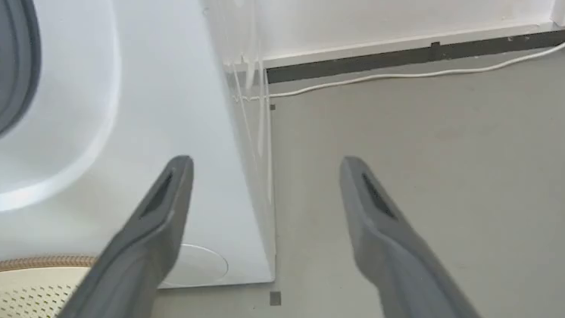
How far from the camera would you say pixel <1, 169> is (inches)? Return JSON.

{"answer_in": 15.7}

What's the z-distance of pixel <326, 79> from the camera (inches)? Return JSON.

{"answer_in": 37.3}

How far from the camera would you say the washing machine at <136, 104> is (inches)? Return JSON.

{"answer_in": 13.2}

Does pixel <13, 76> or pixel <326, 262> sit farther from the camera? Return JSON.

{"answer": "pixel <326, 262>"}

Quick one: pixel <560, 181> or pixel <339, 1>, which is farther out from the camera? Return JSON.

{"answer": "pixel <339, 1>"}

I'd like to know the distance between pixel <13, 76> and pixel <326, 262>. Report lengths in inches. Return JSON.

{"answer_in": 19.2}

